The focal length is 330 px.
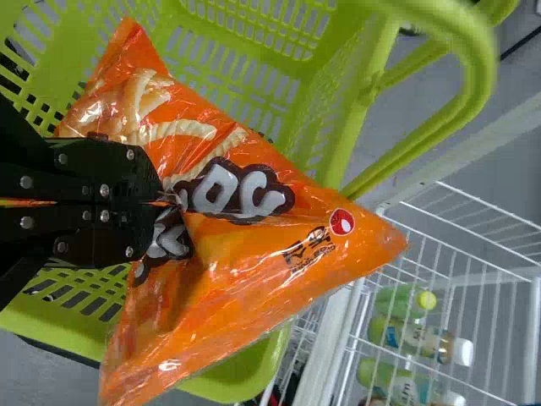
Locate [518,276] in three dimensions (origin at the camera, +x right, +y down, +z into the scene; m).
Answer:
(0.355, 0.109, 0.479)

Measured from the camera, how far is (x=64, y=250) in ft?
0.36

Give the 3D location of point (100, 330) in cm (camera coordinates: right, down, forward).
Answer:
(-12.3, 9.2, 23.3)

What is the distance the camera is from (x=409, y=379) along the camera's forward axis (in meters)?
0.56

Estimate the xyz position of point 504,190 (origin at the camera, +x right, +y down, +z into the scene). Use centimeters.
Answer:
(100.0, -4.5, 143.6)

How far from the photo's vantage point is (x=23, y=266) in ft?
0.32

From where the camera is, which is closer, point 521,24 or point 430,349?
point 430,349

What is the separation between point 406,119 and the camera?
138.5 centimetres

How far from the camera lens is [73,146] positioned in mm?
114

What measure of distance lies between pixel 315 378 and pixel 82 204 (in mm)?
618

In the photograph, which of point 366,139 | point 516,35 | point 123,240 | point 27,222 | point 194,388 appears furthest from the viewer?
point 516,35

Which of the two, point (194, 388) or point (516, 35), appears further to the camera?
point (516, 35)

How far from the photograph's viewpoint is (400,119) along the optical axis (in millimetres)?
1379

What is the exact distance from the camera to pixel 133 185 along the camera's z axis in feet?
0.49

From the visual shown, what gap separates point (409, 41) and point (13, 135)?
5.681 ft

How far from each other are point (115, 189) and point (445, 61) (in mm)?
1760

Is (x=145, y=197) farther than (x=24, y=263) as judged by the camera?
Yes

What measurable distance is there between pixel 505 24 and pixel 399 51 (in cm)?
69.8

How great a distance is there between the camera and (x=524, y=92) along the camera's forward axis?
62.80 inches

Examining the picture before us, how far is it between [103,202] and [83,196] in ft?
0.04

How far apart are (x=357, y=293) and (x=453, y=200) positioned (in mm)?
1115

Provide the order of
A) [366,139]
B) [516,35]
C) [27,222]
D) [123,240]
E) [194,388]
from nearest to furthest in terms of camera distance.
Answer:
[27,222] < [123,240] < [194,388] < [366,139] < [516,35]

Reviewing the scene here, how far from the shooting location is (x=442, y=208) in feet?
4.32
